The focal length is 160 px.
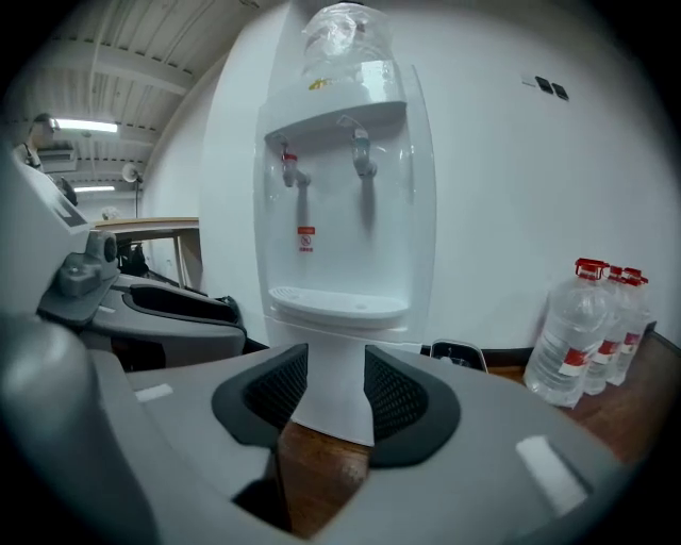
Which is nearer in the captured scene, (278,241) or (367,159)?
(367,159)

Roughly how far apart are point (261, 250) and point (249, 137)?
1.678 feet

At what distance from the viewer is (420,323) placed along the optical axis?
19.6 cm

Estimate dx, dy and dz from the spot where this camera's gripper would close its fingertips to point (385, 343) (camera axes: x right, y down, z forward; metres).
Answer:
(0.076, 0.060, 0.109)

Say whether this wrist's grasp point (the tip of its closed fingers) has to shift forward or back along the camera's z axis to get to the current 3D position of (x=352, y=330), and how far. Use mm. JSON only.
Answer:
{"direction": "forward", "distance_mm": 121}

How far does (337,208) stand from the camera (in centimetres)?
23.5

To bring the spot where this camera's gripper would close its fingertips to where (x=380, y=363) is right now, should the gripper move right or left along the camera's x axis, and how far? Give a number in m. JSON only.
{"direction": "right", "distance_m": 0.032}

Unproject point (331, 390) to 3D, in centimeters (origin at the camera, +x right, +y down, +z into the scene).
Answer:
(-1.4, 24.8, 27.3)

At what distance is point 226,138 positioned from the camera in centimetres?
49.0

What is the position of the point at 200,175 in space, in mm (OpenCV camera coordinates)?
(-693, -458, 590)

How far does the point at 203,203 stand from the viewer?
1.976 ft

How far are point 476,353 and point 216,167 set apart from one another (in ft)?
3.957

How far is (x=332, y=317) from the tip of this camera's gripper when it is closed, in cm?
10.9

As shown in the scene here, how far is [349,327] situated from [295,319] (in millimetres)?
97

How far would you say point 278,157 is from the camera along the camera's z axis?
24.0 centimetres

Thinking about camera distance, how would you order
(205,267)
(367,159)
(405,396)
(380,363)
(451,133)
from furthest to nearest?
(205,267), (451,133), (367,159), (380,363), (405,396)

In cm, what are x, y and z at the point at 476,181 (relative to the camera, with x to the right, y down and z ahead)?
(47.1, -29.0, 40.9)

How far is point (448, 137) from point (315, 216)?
0.593 m

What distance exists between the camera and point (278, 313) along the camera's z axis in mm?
274

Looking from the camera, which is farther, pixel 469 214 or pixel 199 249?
pixel 199 249

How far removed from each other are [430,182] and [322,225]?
163 millimetres

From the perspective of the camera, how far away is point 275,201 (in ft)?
0.845

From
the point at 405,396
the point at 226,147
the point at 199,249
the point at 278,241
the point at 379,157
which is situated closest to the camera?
the point at 405,396

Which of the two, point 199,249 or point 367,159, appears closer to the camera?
point 367,159

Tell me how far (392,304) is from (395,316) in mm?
17

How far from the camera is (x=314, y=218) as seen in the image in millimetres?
252

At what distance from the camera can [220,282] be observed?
2.066 feet
